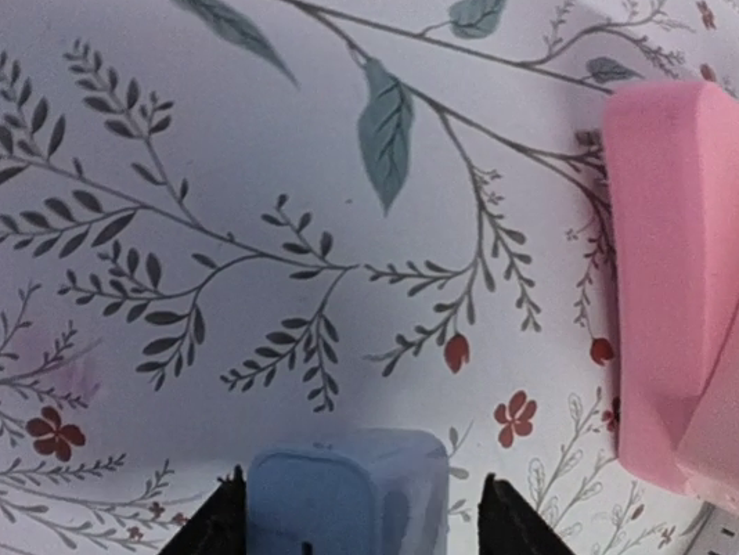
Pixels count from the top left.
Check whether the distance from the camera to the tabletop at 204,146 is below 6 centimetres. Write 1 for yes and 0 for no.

0

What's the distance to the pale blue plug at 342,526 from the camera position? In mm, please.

Around 79 millimetres.

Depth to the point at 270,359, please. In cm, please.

Around 11.1 centimetres.

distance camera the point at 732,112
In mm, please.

Around 99 millimetres.

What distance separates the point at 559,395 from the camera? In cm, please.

Around 14.0 centimetres.

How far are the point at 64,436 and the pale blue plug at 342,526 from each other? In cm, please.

Around 7.2 centimetres.

